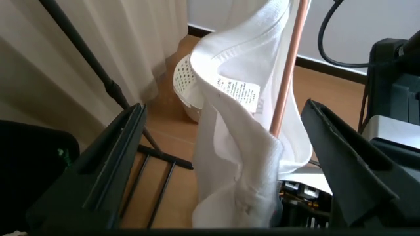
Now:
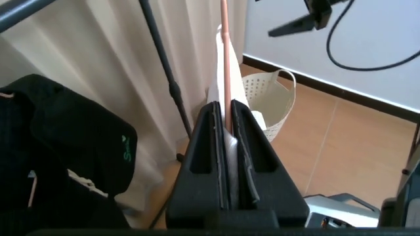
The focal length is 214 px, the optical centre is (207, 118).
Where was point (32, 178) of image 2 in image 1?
out of view
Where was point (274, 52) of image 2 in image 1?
[220, 21]
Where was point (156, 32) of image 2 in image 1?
[70, 26]
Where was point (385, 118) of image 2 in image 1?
[325, 79]
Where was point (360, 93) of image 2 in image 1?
[304, 57]
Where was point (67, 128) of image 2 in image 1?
out of view
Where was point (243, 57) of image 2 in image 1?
[188, 27]
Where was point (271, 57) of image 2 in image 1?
[217, 26]
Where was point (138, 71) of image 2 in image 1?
[62, 66]
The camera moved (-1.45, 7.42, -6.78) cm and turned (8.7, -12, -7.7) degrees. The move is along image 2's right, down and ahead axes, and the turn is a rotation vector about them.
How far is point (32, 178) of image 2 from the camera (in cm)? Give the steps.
In image 1: out of view, so can't triangulate
Estimated depth: about 35.6 cm
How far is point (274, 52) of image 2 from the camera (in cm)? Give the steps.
In image 1: (220, 21)
Lens distortion: small
With the camera's turn undone = (220, 21) rotated by (-8.7, 12, 7.7) degrees = (275, 60)
Disparity in y = 60 - 52 = 8 px, too small to triangulate
Estimated depth: about 159.5 cm
